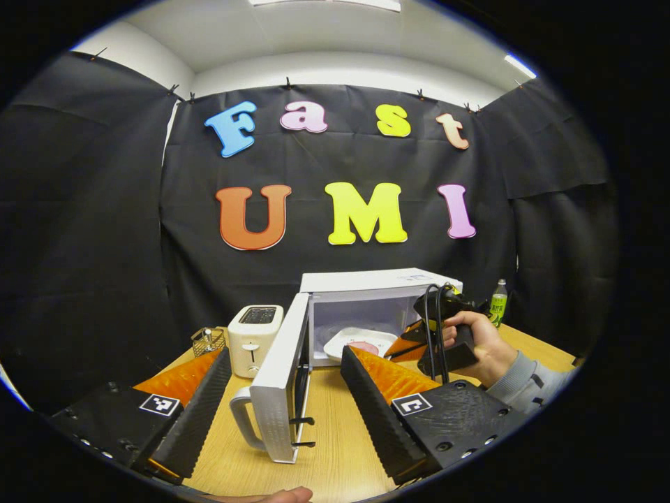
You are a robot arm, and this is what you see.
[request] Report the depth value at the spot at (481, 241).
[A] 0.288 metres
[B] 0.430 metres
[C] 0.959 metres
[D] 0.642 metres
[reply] C
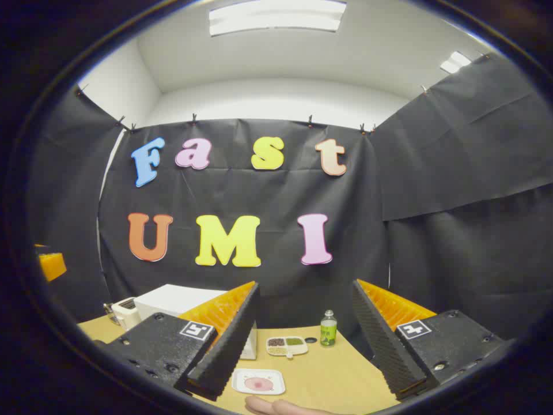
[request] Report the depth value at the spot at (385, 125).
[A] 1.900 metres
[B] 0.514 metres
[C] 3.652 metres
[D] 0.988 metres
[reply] D
